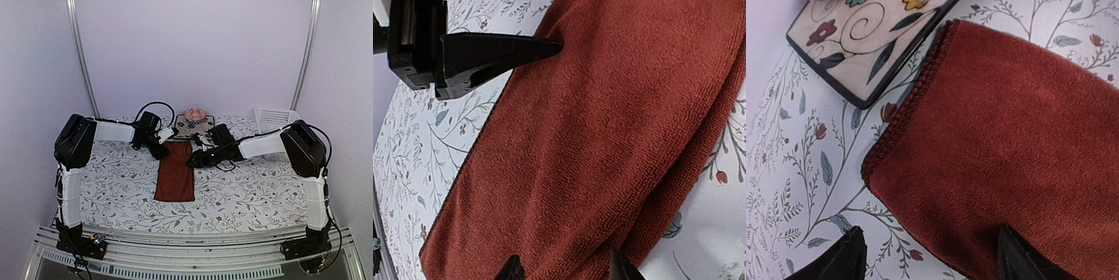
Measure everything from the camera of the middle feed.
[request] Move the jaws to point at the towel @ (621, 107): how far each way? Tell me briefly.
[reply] Move the gripper 2.8 centimeters to the right and 4.7 centimeters up.
